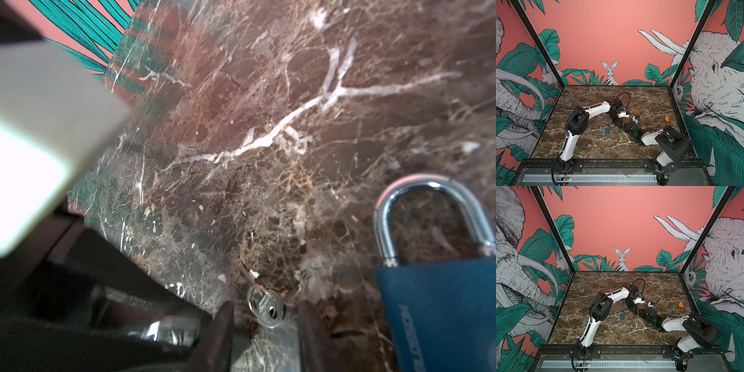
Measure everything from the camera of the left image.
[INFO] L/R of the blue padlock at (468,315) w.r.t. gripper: Right.
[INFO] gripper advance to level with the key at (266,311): 13 mm.
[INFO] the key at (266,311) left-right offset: Right: 3 mm.
